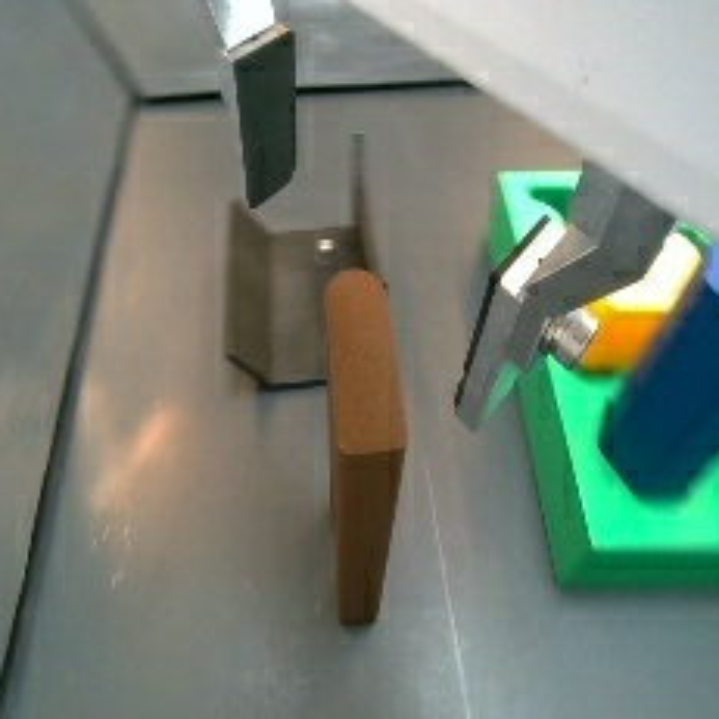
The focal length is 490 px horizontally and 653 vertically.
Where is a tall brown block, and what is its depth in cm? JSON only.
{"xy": [365, 399], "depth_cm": 16.8}
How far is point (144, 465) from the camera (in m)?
0.328
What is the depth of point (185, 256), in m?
0.416
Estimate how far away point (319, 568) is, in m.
0.296
